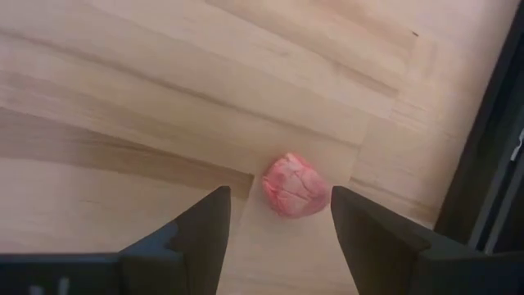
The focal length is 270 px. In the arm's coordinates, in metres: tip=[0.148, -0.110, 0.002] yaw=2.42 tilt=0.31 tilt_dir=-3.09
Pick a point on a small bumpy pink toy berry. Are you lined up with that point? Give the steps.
Small bumpy pink toy berry: at (297, 189)
Where the gripper would land: (280, 189)
Offset right in the picture ≈ 0.008 m
Offset up in the picture ≈ 0.000 m
Picture right, in the arm's axes = (cos(yaw), sin(yaw)) = (cos(2.42), sin(2.42)) = (-0.751, 0.661)
Picture up, in the arm's axes = (-sin(yaw), cos(yaw)) = (-0.661, -0.751)
Move = offset right × picture right + offset up × picture up = 0.008 × (-0.751, 0.661) + 0.000 × (-0.661, -0.751) = (-0.006, 0.005) m
Goal = tip + move = (0.148, -0.110) + (-0.006, 0.005) = (0.142, -0.105) m
Distance to move = √((-0.006)² + 0.005²) = 0.008 m
Lined up (within 0.02 m)? 0.008 < 0.02, so yes
